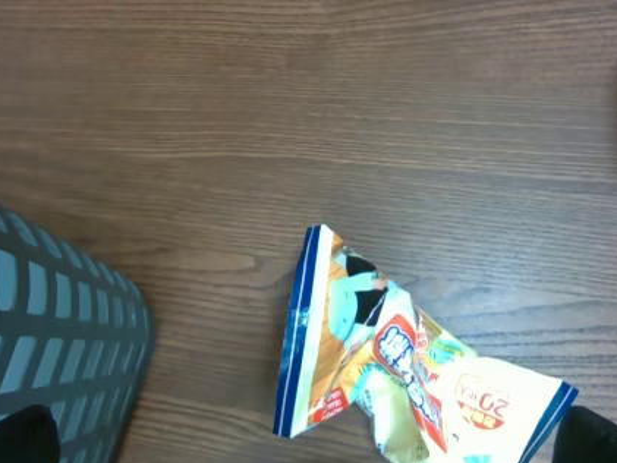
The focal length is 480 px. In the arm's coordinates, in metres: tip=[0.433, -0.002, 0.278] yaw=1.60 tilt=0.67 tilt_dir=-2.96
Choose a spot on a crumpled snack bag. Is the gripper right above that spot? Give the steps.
Crumpled snack bag: at (415, 372)
Where the gripper would land: (338, 387)
Error right in the image: about 0.047 m
Error up in the image: about 0.009 m
Image right, in the arm's axes = (cos(yaw), sin(yaw)) = (cos(1.60), sin(1.60)) = (-0.029, 1.000)
Image up, in the arm's axes = (-sin(yaw), cos(yaw)) = (-1.000, -0.029)
Move = error right * image right + error up * image up = 0.047 * (-0.029, 1.000) + 0.009 * (-1.000, -0.029) = (-0.010, 0.047) m
New position = tip + move = (0.433, -0.002) + (-0.010, 0.047) = (0.423, 0.045) m
Length of the move = sqrt((-0.010)^2 + 0.047^2) = 0.048 m
Lined up (within 0.02 m)? 0.048 >= 0.02, so no
